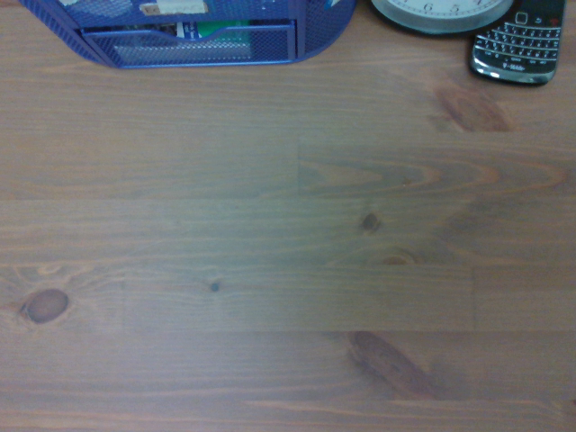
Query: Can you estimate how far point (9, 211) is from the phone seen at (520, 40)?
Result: Close to 15.6 inches.
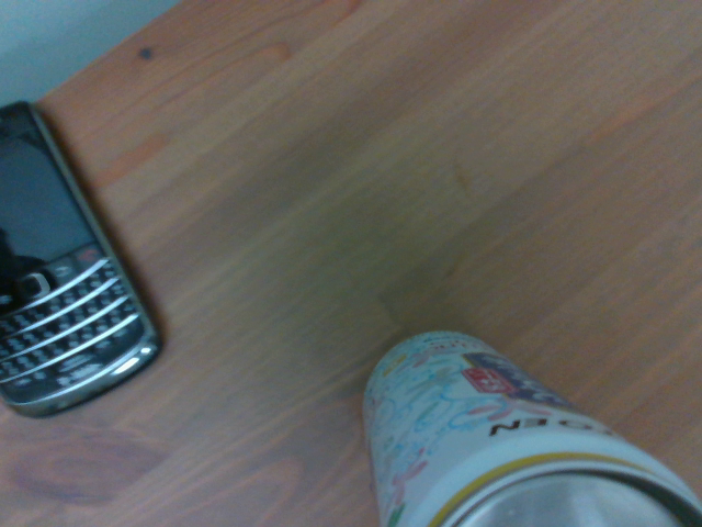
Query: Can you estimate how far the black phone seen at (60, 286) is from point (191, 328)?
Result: Close to 2.0 inches.
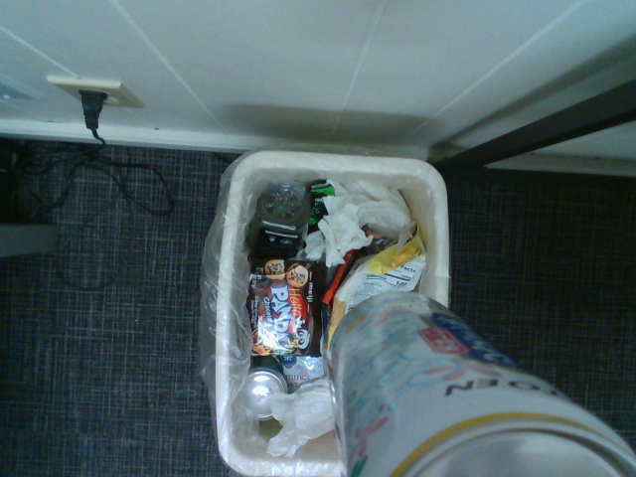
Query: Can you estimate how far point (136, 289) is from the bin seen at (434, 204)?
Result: Close to 15.8 inches.
